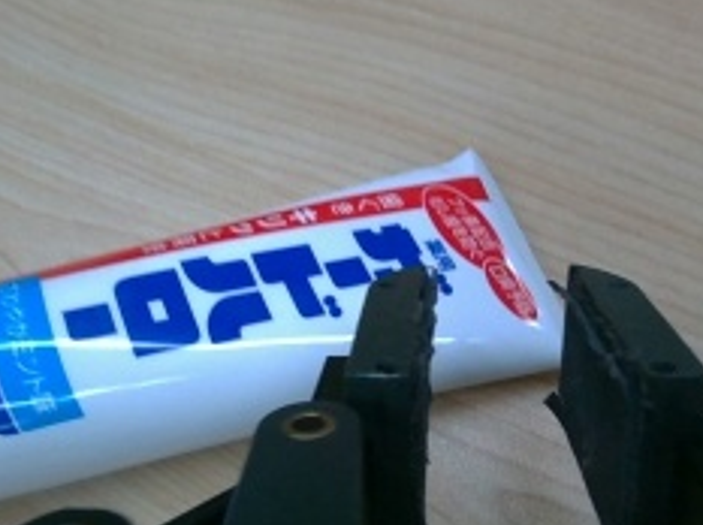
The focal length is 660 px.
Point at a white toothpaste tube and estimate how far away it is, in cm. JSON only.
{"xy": [85, 369], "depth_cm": 11.7}
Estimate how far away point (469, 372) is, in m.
0.14
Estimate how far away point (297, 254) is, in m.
0.13
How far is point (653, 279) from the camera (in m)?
0.16
